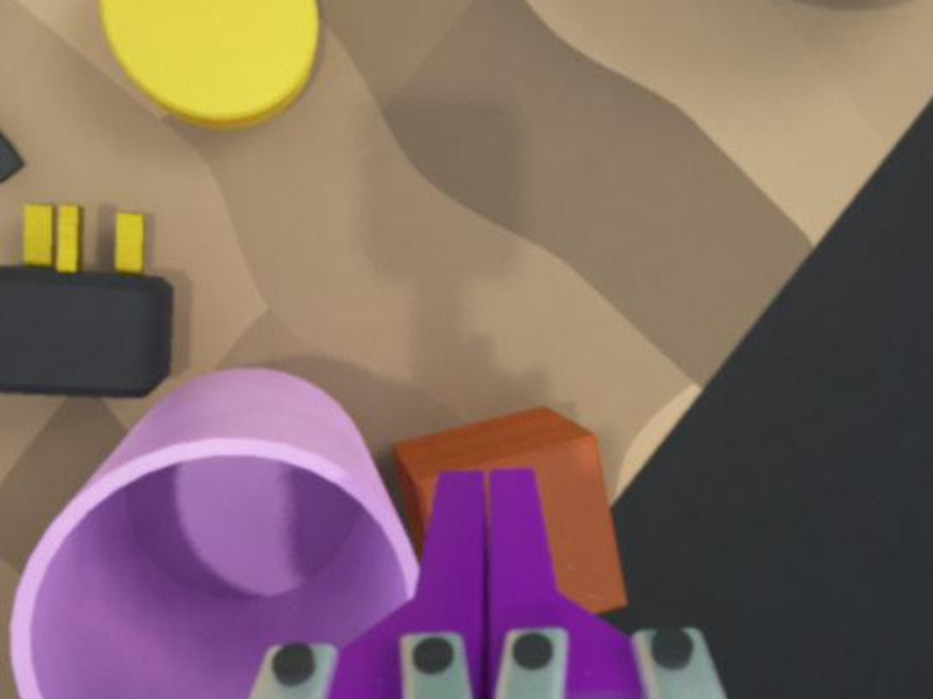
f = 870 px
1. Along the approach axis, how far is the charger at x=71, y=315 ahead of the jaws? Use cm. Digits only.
8.8
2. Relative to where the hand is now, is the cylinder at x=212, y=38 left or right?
left
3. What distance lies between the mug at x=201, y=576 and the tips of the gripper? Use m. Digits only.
0.162
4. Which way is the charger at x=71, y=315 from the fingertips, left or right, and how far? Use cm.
left 10.0
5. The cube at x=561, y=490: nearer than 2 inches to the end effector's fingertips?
no
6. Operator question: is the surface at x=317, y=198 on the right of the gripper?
no
